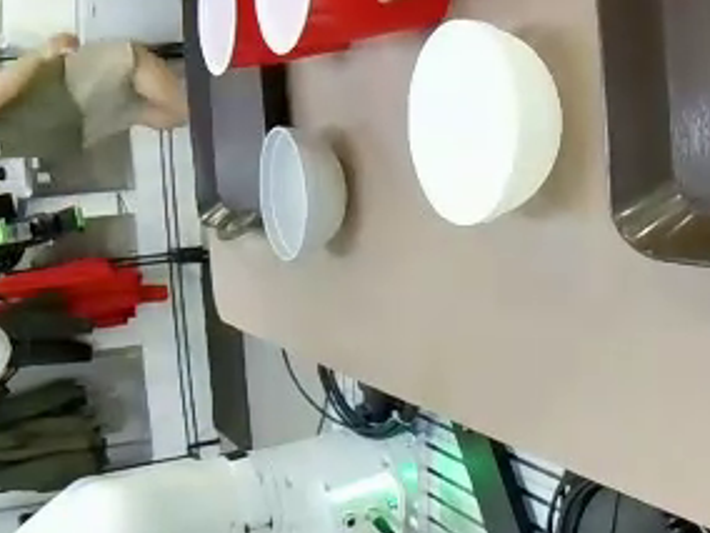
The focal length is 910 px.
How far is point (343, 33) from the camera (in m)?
0.562
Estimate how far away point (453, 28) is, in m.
0.477
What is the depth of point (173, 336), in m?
4.629
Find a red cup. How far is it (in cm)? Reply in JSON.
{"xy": [308, 8], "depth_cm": 52.3}
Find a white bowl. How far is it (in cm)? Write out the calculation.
Pixel: (486, 103)
Endpoints: (485, 23), (485, 221)
Span in the image = 221 - 23 = 198 px
Actual span ~ 10.4 cm
Distance = focal length * actual span / span in the image = 910 * 10.4 / 198 = 47.8 cm
